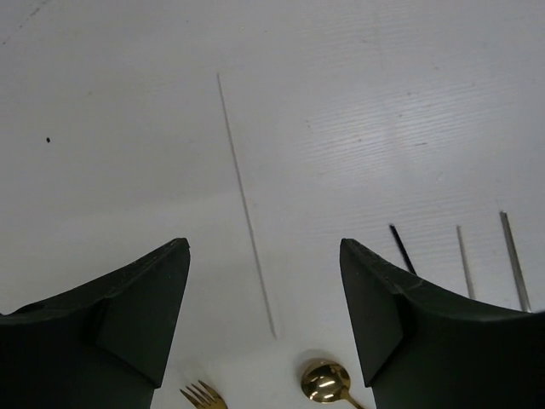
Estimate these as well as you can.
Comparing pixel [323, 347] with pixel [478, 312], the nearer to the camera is pixel [478, 312].
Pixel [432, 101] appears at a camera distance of 11.0 inches.
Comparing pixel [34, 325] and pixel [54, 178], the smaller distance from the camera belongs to pixel [34, 325].
